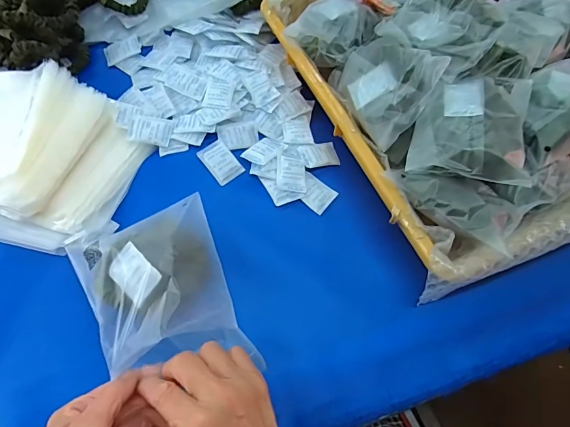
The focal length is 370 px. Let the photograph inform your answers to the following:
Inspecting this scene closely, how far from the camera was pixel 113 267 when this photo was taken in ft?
1.004

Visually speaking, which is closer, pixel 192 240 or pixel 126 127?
pixel 192 240

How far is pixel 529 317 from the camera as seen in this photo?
0.355m

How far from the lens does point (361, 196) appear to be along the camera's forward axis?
0.402 meters

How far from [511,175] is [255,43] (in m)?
0.348

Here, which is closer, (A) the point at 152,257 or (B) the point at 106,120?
(A) the point at 152,257

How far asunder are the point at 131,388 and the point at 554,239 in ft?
1.252

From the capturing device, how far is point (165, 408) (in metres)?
0.256

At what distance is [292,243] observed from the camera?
381 mm

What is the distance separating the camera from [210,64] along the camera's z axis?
46.5 centimetres

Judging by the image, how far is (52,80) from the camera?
0.389 metres

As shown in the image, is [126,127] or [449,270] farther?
[126,127]

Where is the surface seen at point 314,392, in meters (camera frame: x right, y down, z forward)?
(0.025, 0.157, 0.325)

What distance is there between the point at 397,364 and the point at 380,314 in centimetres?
4.5

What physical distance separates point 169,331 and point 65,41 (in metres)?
0.417

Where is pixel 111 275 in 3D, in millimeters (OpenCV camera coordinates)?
(-144, 51, 305)

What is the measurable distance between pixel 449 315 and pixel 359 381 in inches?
4.22

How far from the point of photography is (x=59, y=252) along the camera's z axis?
35.2cm

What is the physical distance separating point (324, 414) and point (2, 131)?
404mm

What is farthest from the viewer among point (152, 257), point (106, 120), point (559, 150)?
point (106, 120)

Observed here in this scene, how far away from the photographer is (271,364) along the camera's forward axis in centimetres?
33.6

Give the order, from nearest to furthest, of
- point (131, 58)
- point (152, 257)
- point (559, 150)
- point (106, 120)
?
point (152, 257), point (559, 150), point (106, 120), point (131, 58)

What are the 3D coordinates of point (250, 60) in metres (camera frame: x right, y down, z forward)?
(-0.045, -0.196, 0.473)
